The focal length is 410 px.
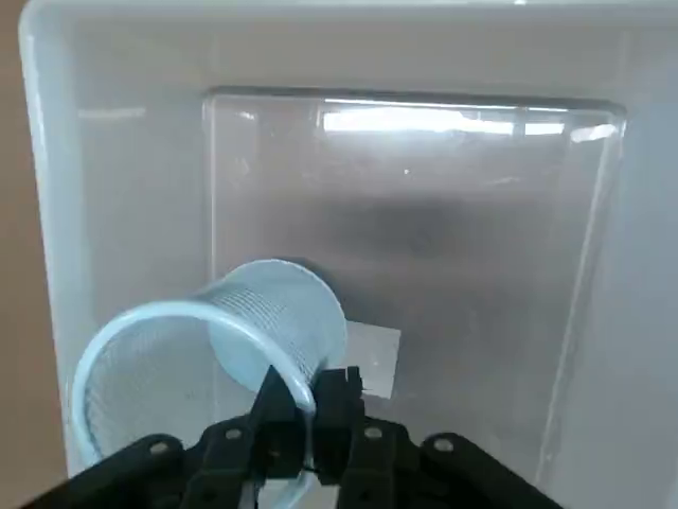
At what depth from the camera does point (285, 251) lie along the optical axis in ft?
0.80

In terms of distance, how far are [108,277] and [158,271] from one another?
35 mm

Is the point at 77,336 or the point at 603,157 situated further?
the point at 603,157

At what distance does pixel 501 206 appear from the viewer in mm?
215

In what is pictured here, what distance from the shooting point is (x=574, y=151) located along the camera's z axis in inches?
8.00

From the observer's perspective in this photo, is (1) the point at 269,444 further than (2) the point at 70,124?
No

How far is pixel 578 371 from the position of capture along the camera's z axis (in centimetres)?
22.7

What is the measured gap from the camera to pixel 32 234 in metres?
0.28

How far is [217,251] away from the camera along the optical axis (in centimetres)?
25.1

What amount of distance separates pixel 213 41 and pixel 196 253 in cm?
12.4

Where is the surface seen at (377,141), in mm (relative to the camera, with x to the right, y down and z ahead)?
(19, -63, 220)

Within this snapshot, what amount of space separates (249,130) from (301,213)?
55mm

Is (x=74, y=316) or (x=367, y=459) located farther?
(x=74, y=316)

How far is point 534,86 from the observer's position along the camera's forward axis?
193 millimetres

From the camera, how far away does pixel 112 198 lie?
0.18m

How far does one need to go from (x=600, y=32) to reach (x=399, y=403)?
20.7 centimetres

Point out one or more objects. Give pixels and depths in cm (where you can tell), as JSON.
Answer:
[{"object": "blue pencil holder", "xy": [278, 323]}, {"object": "white label", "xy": [376, 360], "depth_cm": 24.6}]

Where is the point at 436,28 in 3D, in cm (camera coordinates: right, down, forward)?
(2.9, -7.2, 12.7)
